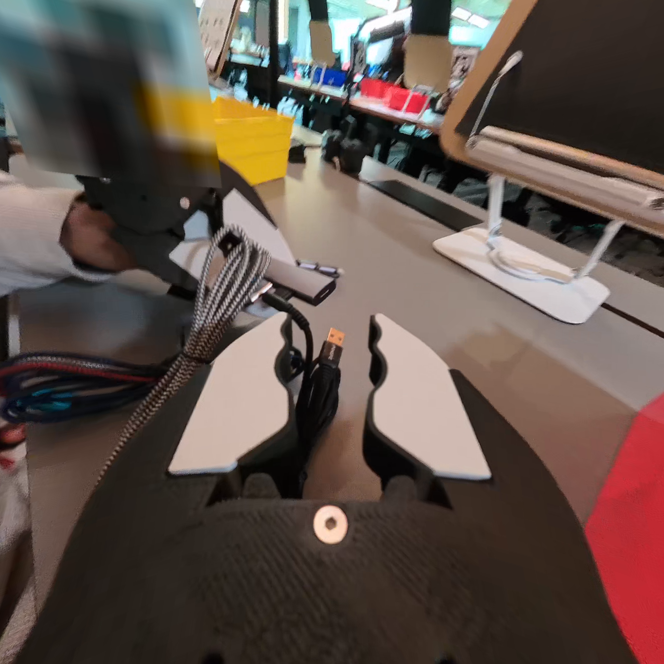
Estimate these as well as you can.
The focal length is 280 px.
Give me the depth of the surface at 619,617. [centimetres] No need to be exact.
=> Roughly 11 centimetres from the viewpoint.
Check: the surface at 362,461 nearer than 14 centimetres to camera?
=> No
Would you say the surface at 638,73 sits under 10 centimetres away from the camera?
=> No
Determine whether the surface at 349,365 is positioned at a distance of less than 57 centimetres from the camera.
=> Yes
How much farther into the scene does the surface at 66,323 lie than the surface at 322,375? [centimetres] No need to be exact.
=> By about 6 centimetres.
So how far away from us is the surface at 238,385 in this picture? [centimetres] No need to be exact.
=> Estimated at 9 centimetres.
